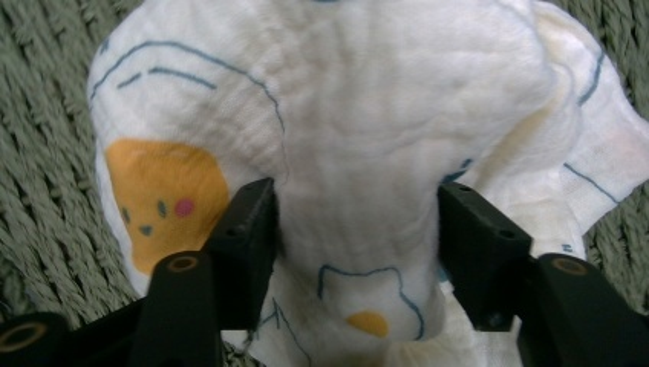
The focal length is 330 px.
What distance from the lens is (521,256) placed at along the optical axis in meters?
0.064

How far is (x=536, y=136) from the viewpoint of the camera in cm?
8.8

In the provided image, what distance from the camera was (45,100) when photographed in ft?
0.333

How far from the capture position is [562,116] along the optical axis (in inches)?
3.41

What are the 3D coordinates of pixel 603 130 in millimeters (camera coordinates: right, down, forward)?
(79, -15, 92)

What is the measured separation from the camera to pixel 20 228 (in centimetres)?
10.9

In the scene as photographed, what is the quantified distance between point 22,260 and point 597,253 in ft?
0.663

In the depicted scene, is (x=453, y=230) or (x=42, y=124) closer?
(x=453, y=230)

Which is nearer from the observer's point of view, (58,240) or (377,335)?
(377,335)

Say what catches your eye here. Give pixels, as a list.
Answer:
- cloth (368,153)

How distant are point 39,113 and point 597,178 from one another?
169 mm

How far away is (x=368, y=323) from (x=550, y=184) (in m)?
0.064

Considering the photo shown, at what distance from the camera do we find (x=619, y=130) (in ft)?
0.301

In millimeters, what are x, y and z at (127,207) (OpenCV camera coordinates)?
(-49, 6, 83)

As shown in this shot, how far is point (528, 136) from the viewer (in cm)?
8.8

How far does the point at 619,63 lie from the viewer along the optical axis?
0.107 metres

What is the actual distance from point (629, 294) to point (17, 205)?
21.7 centimetres
